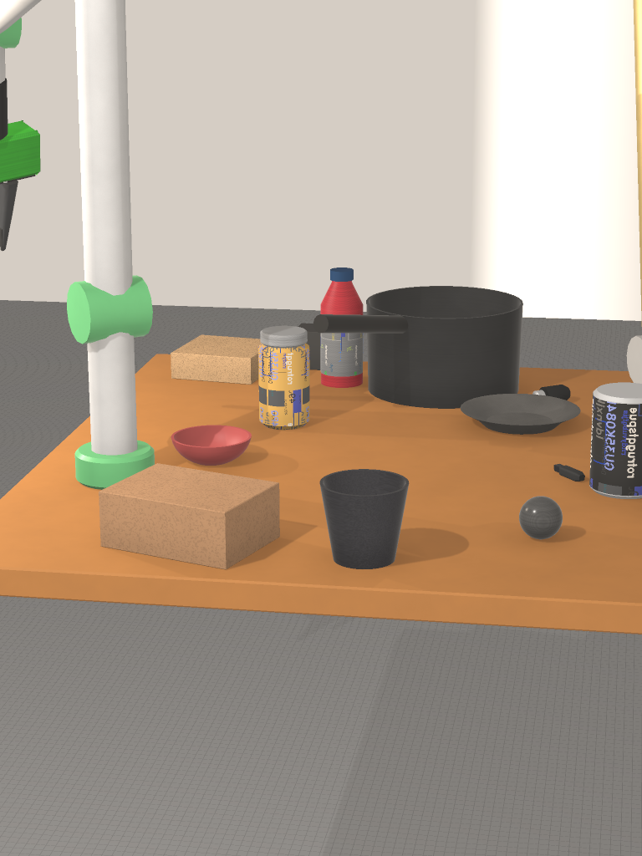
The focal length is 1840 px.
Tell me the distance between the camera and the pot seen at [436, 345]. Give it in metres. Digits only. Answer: 2.27
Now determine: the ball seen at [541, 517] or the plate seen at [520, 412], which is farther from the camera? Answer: plate
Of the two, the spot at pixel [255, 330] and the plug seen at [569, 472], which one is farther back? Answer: spot at pixel [255, 330]
